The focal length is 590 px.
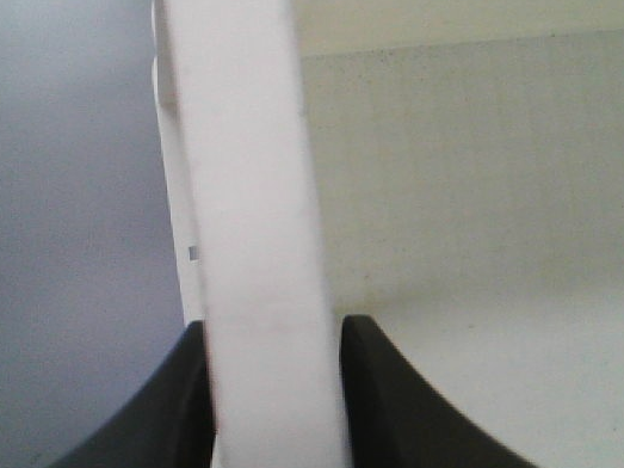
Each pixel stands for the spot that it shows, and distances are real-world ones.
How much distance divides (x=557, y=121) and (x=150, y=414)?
293 millimetres

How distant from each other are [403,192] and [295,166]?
219mm

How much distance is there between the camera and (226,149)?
8.1cm

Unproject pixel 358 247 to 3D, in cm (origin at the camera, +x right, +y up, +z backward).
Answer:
(2.2, -0.7, -28.7)

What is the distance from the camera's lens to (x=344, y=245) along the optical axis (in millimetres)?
288

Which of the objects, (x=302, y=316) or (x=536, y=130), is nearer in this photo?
(x=302, y=316)

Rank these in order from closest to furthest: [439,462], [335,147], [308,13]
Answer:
[439,462]
[308,13]
[335,147]

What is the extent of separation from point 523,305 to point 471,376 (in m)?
0.046

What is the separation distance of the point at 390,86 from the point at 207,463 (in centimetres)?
23.4

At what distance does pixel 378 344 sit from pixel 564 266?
0.237 m

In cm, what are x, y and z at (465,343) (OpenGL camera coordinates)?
(7.4, -5.3, -29.3)

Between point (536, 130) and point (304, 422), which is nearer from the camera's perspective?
point (304, 422)

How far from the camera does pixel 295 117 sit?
3.21 inches

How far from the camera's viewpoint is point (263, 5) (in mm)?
82

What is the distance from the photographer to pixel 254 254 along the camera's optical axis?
81 mm

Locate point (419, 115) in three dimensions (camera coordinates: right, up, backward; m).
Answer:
(0.054, 0.060, -0.299)

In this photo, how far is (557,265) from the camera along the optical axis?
313 mm

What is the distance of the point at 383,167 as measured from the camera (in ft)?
0.961

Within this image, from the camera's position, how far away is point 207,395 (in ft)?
0.309

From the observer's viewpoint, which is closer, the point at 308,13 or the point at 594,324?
the point at 308,13

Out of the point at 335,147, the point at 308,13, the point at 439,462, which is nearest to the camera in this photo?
the point at 439,462

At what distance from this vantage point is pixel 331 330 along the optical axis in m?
0.082

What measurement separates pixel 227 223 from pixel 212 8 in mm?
30
